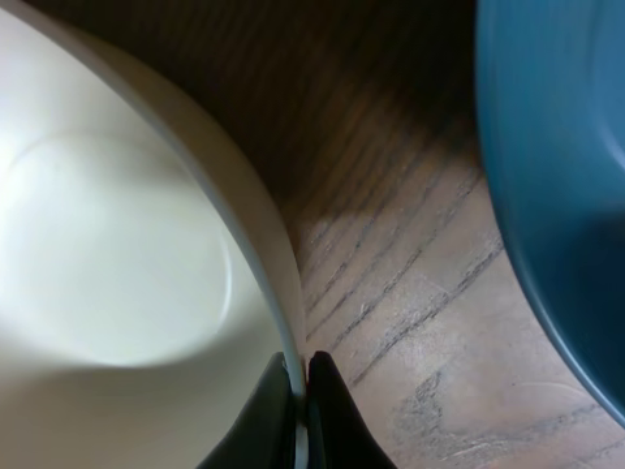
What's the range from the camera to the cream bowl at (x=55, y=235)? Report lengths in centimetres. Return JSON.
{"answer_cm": 13.5}
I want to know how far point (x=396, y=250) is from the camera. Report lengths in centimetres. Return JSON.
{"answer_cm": 13.0}
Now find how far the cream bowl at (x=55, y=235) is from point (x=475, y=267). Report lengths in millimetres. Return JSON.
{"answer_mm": 134}
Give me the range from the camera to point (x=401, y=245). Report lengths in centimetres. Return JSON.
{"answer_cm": 13.0}
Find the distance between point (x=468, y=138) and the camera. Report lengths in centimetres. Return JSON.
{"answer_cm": 11.7}
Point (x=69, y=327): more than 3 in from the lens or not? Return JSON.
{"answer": true}
